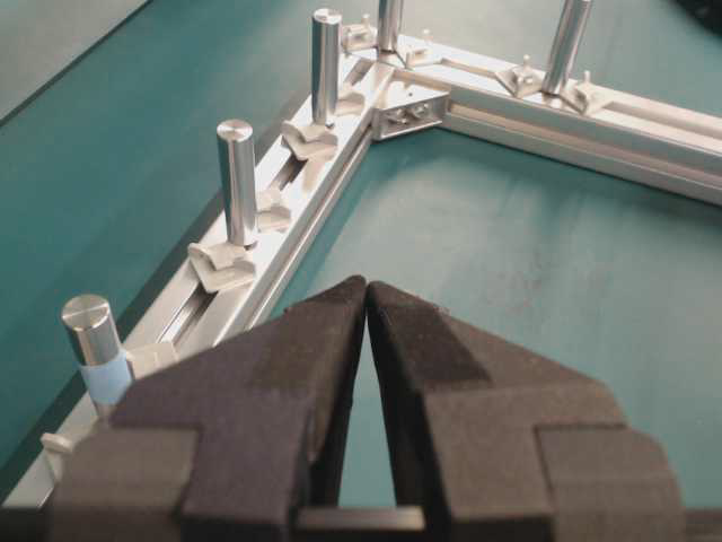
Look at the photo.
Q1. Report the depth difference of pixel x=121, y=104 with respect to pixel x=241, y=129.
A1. 13.3 cm

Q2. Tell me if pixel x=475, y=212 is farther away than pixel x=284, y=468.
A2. Yes

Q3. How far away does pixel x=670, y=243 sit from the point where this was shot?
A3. 32.6 cm

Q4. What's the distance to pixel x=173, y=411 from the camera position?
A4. 6.8 cm

